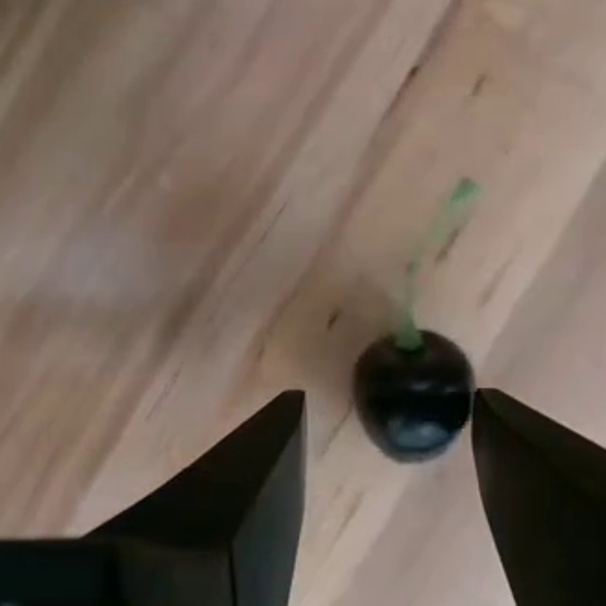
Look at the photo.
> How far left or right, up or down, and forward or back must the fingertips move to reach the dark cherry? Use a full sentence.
My fingers reach the dark cherry once I move 0.1 in right, 0.2 in up and 0.0 in forward.
